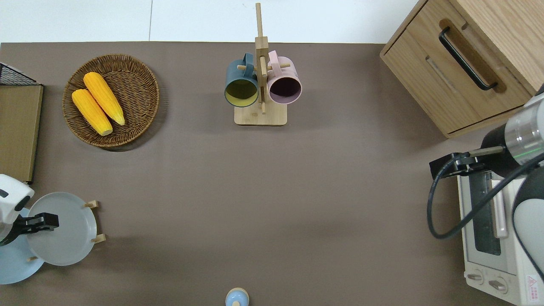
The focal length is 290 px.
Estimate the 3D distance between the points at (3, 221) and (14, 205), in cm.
3.0
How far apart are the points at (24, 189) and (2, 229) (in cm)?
7.3
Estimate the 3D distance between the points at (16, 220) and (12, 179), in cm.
8.4
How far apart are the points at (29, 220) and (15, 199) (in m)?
0.104
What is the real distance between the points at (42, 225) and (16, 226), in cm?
5.1
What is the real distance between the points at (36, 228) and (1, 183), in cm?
14.8
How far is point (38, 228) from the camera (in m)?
0.634
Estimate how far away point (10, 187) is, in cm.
53.2
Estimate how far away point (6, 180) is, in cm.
53.6
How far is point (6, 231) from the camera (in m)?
0.521
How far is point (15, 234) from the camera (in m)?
0.567
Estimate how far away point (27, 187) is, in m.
0.546
